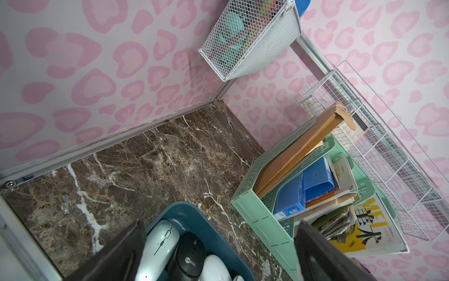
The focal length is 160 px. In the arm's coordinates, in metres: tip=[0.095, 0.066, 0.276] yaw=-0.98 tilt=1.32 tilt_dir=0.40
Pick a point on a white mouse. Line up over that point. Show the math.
White mouse: pixel (162, 238)
Where the gripper would land: (119, 279)
Error right in the picture ~ 0.042 m
Error up in the picture ~ 0.052 m
Picture right, in the arm's axes = (cos(yaw), sin(yaw)) = (cos(-0.98), sin(-0.98)) = (0.557, -0.830)
Picture up, in the arm's axes = (-sin(yaw), cos(yaw)) = (0.830, 0.557)
Move = error right * picture right + error up * picture up = 0.042 * (0.557, -0.830) + 0.052 * (0.830, 0.557) = (0.067, -0.006) m
New position = tip + move = (0.095, 0.066) + (0.067, -0.006) = (0.162, 0.060) m
Length of the move = sqrt(0.067**2 + (-0.006)**2) = 0.067 m
Lined up to begin with (within 0.02 m)? 0.067 >= 0.02, so no
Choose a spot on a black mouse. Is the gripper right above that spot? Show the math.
Black mouse: pixel (186, 264)
Where the gripper would land: (119, 279)
Error right in the picture ~ 0.085 m
Error up in the picture ~ 0.020 m
Picture right, in the arm's axes = (cos(yaw), sin(yaw)) = (cos(-0.98), sin(-0.98)) = (0.557, -0.830)
Picture up, in the arm's axes = (-sin(yaw), cos(yaw)) = (0.830, 0.557)
Move = error right * picture right + error up * picture up = 0.085 * (0.557, -0.830) + 0.020 * (0.830, 0.557) = (0.064, -0.059) m
New position = tip + move = (0.095, 0.066) + (0.064, -0.059) = (0.159, 0.007) m
Length of the move = sqrt(0.064**2 + (-0.059)**2) = 0.087 m
Lined up (within 0.02 m)? 0.087 >= 0.02, so no
